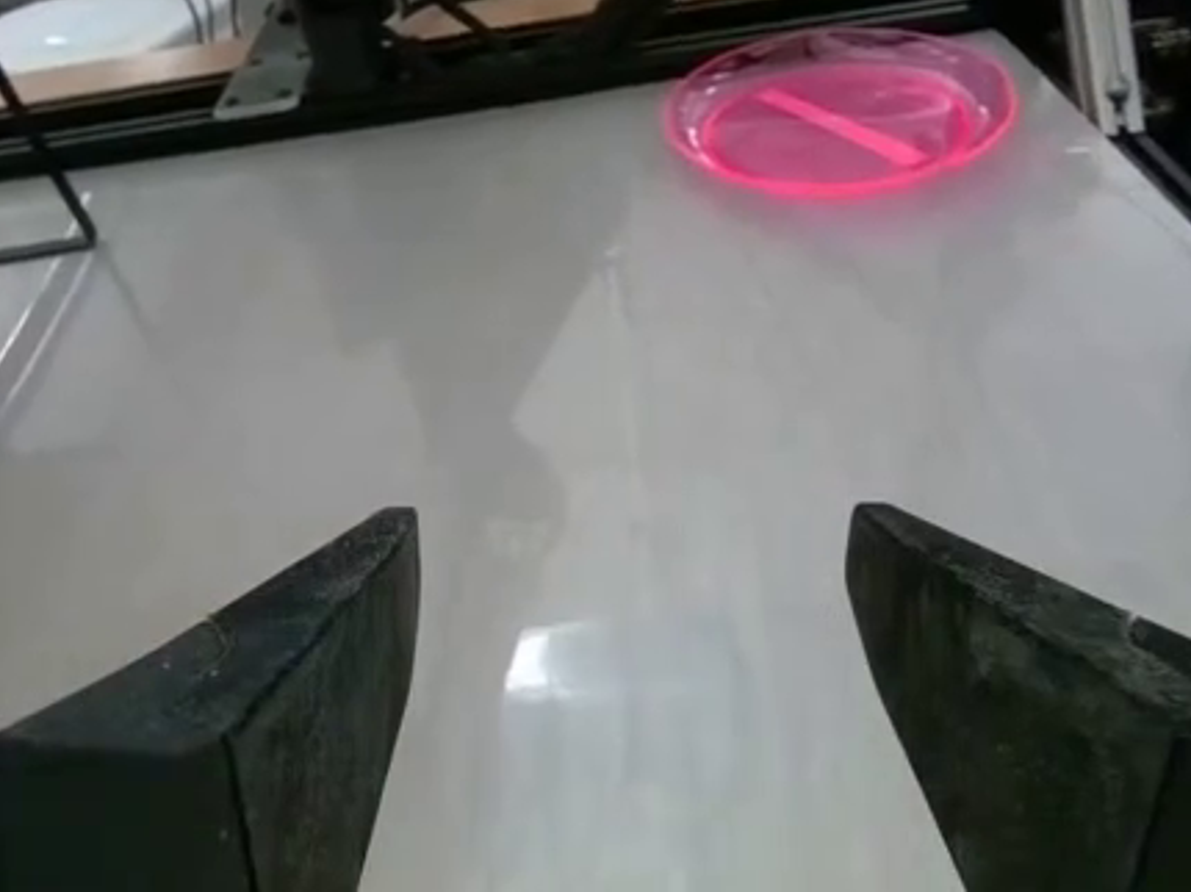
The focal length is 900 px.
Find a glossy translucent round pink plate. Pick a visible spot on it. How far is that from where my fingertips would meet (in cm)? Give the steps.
Where the fingertips would meet: pixel (639, 558), depth ≈ 11.0 cm
Glossy translucent round pink plate: pixel (829, 114), depth ≈ 42.4 cm
Forward = object depth - fingertip depth = 42.4 - 11.0 = 31.4 cm
Right of the fingertips ≈ 12.0 cm
Down from the fingertips ≈ -15.5 cm
Straight-line distance = √(forward² + right² + down²) = √(31.4² + 12.0² + (-15.5)²) = 37.0 cm
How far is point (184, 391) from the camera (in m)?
0.35
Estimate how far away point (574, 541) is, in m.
0.27
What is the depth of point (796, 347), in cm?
31.7
